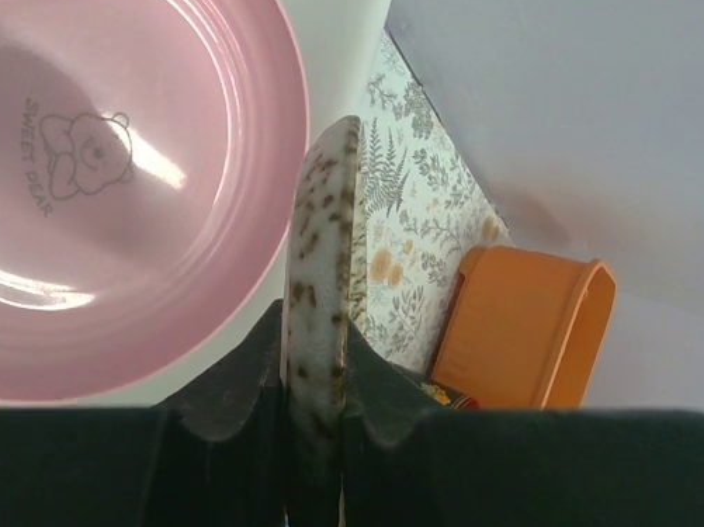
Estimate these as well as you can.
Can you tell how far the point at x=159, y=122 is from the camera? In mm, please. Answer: Approximately 225 millimetres.
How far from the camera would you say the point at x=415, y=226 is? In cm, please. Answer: 64.9 centimetres, roughly.
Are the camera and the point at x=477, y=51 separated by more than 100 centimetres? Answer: No
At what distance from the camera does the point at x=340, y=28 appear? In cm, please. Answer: I'd estimate 27.9 centimetres.
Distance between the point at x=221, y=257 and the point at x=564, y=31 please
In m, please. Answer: Close to 0.326 metres.
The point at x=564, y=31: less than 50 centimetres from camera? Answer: Yes
